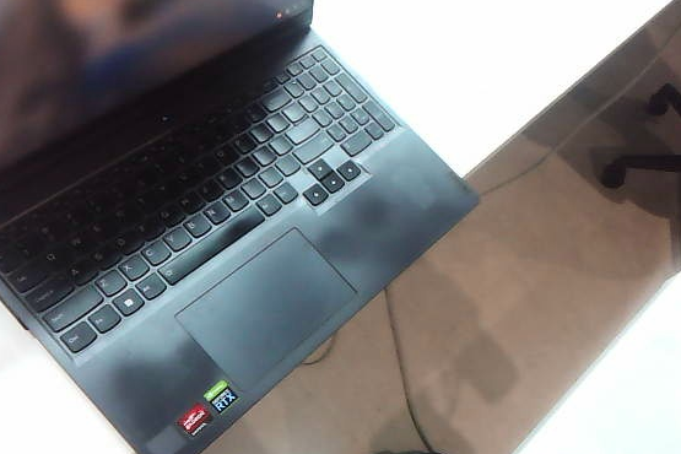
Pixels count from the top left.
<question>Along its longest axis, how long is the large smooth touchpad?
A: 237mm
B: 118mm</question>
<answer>B: 118mm</answer>
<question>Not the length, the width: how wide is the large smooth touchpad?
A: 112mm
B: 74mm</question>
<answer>B: 74mm</answer>
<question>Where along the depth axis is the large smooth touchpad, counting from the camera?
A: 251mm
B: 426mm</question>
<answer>B: 426mm</answer>
